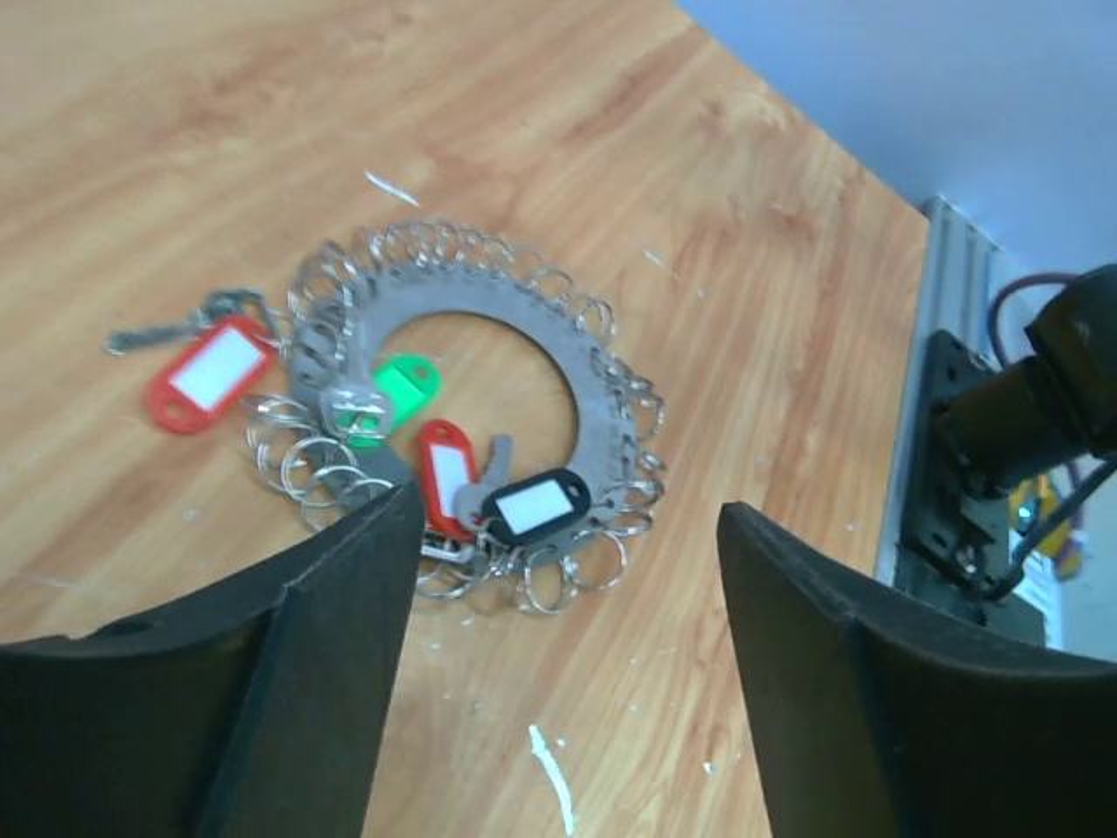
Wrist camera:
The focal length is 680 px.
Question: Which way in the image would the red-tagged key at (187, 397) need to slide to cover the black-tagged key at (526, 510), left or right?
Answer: right

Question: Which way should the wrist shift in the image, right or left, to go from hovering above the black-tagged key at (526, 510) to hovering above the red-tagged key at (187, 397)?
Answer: left

